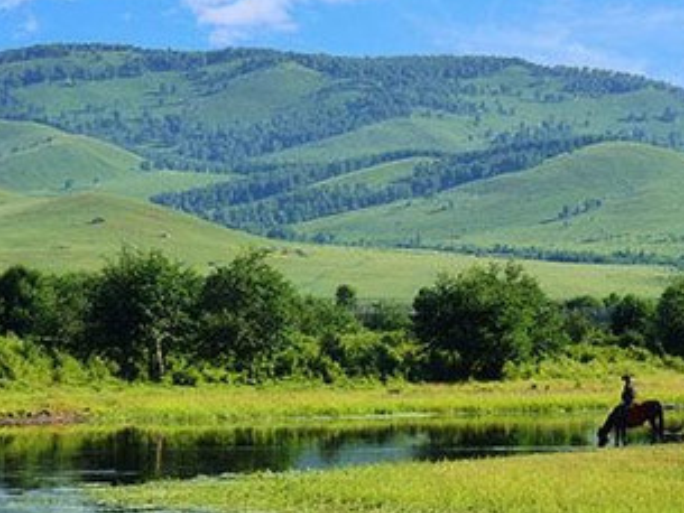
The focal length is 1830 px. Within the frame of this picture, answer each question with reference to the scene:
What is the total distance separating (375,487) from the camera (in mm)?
66298

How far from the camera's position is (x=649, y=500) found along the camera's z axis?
195 feet

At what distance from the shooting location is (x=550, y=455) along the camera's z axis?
76846 mm

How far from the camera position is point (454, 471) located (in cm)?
6957

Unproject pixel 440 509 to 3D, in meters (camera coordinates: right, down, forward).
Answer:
(3.25, 8.36, 60.95)

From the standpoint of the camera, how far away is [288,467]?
7980cm

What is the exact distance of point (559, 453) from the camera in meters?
79.6

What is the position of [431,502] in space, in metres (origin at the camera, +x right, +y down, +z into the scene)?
(3.01, 8.30, 62.10)

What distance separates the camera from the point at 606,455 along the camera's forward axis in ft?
250

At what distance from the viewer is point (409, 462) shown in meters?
77.3

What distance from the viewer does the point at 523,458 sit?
76123 mm

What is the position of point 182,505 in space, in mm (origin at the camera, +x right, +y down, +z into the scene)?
(-5549, 8658, 63918)
